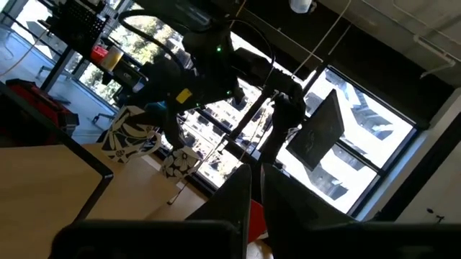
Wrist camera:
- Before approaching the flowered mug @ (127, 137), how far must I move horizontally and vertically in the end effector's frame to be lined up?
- Left by 9.0 inches, down by 4.6 inches.
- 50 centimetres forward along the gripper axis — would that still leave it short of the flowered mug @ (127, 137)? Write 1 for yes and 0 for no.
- 0
